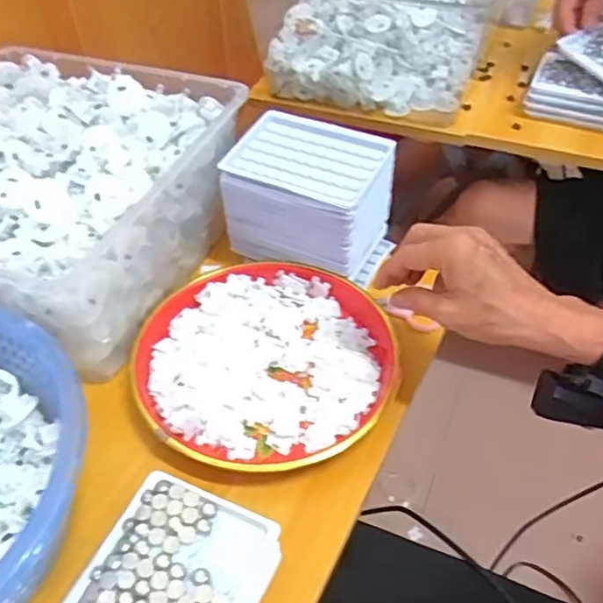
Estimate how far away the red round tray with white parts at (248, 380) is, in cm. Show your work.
Edge pixels: (129, 364), (398, 364)
True size ≈ 23.0 cm
Apparent size = 398 - 129 = 269 px
Focal length ≈ 610 px
Depth = focal length * true size / apparent size = 610 * 23.0 / 269 = 52.2 cm
